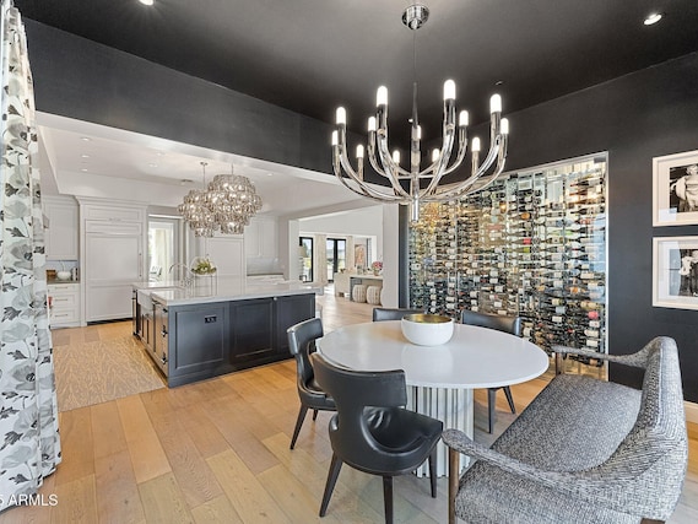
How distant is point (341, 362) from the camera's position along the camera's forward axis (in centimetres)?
165

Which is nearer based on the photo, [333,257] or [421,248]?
[421,248]

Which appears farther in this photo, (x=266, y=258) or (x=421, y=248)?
(x=266, y=258)

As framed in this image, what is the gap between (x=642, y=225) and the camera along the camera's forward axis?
256 cm

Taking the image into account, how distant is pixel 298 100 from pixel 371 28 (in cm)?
115

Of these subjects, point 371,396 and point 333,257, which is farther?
point 333,257

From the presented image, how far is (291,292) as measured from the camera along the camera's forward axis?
4.11 meters

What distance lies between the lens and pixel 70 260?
6.39 meters

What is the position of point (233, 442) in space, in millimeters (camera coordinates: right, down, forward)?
(-779, 1227, 2303)

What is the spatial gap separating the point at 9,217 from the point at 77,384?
7.83 ft

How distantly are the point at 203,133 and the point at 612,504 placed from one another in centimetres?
323

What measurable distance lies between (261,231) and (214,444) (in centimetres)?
726

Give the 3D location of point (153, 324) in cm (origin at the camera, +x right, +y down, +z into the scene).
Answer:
(-220, 71, 388)

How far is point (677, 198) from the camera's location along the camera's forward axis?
2384 mm

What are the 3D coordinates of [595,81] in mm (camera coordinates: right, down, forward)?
(2051, -1497, 2686)

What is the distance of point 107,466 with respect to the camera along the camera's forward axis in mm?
2065

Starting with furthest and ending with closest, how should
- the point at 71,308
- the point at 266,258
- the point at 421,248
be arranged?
the point at 266,258, the point at 71,308, the point at 421,248

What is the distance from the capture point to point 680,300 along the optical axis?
239 centimetres

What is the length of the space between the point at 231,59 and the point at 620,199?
10.7 ft

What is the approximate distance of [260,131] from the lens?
3.13 meters

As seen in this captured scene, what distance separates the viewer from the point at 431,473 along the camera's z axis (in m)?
1.75

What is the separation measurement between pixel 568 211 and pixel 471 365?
7.57ft

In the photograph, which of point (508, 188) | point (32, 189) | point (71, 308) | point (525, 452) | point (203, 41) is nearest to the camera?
point (525, 452)
